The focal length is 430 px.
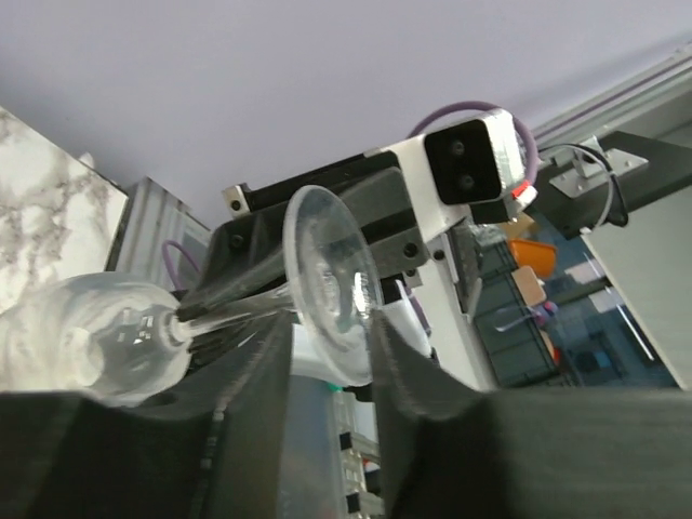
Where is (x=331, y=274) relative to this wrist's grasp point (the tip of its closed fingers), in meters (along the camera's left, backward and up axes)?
(0.000, -0.008, 0.015)

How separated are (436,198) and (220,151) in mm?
484

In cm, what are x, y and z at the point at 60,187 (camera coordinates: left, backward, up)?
(35.2, -50.9, 9.4)

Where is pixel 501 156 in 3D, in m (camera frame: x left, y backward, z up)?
(-0.074, -0.206, 0.053)

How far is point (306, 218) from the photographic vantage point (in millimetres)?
152

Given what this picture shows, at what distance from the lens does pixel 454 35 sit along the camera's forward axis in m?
0.54

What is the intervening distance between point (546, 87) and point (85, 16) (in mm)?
604

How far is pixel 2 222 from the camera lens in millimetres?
431

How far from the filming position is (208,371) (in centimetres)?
9.1

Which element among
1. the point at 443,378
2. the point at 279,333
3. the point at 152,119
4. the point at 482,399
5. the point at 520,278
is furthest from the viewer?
the point at 520,278

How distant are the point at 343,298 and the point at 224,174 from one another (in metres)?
0.57

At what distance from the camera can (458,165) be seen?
0.717 feet

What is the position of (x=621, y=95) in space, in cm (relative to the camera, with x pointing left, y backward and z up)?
(-40.1, -61.8, 25.0)

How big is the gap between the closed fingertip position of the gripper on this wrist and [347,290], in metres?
0.02

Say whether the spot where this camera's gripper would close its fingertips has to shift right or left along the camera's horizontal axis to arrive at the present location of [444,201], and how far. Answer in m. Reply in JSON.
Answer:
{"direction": "right", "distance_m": 0.059}

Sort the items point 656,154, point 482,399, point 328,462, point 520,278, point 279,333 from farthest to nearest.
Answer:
point 520,278, point 328,462, point 656,154, point 279,333, point 482,399

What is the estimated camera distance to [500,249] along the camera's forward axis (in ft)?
8.15

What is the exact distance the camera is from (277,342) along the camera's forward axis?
110mm

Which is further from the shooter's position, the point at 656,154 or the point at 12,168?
the point at 656,154

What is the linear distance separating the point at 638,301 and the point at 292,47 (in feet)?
8.43

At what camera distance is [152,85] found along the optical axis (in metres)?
0.54

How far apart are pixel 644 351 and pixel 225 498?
9.101ft

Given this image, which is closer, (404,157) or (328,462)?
(404,157)

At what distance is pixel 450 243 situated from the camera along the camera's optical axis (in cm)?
65.9

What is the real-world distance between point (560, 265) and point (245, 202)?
281.8 centimetres

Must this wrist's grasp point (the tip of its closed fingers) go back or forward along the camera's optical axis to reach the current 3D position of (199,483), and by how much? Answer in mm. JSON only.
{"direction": "back", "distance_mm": 92}
